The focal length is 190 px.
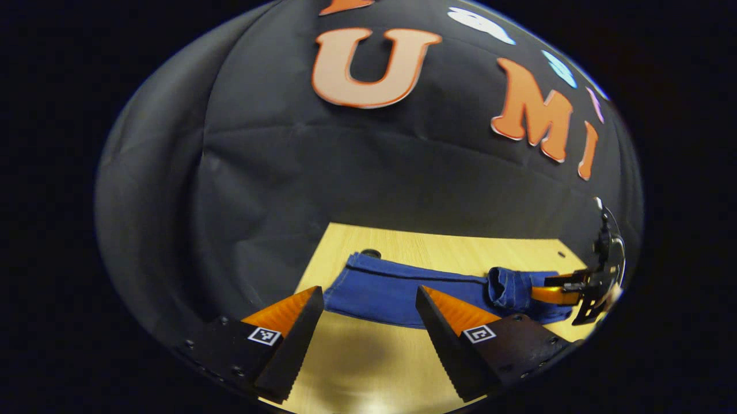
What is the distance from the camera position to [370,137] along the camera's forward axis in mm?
446

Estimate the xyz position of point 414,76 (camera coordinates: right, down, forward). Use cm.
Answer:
(11.1, -36.2, 31.4)

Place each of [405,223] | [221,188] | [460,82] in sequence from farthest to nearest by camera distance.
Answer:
[405,223] → [221,188] → [460,82]

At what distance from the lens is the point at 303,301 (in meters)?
0.115

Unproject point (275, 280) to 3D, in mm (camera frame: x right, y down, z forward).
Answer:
(-336, 290, 568)

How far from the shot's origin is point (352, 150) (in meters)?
0.475

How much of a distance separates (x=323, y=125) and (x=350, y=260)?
1.323 feet

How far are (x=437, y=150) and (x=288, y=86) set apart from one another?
0.454 metres

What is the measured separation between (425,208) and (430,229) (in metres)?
0.101

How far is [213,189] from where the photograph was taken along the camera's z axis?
1.328 feet

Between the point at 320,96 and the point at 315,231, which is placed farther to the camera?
the point at 315,231

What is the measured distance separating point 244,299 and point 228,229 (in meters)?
0.321

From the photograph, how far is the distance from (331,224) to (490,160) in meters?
0.560

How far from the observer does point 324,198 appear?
1.869 feet

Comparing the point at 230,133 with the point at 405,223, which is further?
the point at 405,223

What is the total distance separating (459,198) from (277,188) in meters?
0.564

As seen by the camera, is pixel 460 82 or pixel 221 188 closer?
pixel 460 82

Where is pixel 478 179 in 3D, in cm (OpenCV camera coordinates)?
(32.8, -10.4, 47.0)

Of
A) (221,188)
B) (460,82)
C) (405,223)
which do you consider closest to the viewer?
(460,82)

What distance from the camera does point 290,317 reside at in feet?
0.294

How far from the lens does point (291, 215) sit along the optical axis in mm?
571

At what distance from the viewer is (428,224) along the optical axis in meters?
0.598

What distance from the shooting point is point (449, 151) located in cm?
43.5
